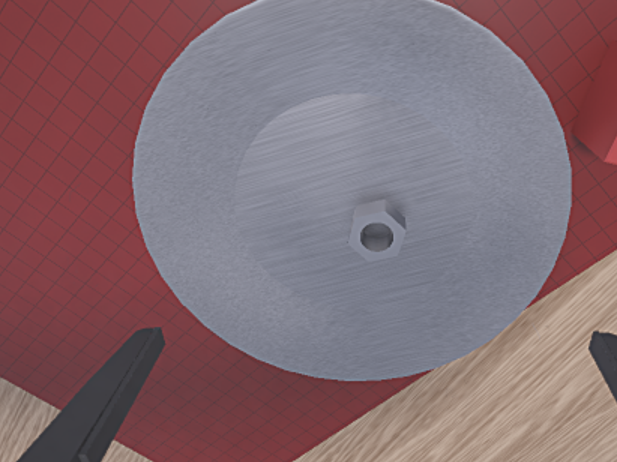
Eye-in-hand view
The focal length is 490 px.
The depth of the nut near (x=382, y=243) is 304 millimetres.
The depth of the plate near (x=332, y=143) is 286 millimetres.
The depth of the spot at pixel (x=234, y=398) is 406 millimetres.
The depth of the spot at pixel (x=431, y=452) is 412 millimetres.
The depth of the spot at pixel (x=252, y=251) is 329 millimetres.
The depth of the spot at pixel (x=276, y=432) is 421 millimetres.
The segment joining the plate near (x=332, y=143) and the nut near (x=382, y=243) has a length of 70 millimetres.
